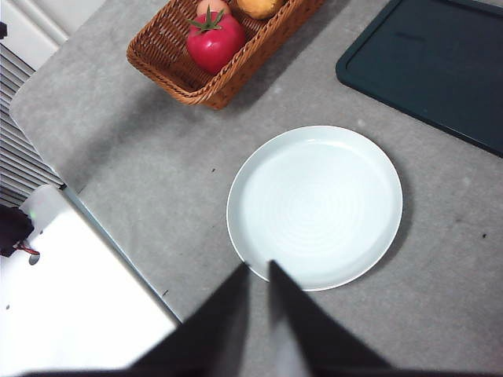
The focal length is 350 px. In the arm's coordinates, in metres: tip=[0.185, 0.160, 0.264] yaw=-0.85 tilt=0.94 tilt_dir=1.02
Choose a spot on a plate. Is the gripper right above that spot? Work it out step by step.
Plate: at (314, 205)
Where the gripper would land: (355, 343)
Offset right in the image ≈ -0.024 m
Offset up in the image ≈ 0.137 m
Image right, in the arm's axes = (cos(yaw), sin(yaw)) = (cos(-0.85), sin(-0.85)) = (0.660, -0.751)
Image up, in the arm's axes = (-sin(yaw), cos(yaw)) = (0.751, 0.660)
Move = offset right × image right + offset up × image up = -0.024 × (0.660, -0.751) + 0.137 × (0.751, 0.660) = (0.087, 0.108) m
Goal = tip + move = (0.185, 0.160) + (0.087, 0.108) = (0.272, 0.268) m
Length of the move = √(0.087² + 0.108²) = 0.139 m
Lined up (within 0.02 m)? 0.139 ≥ 0.02, so no
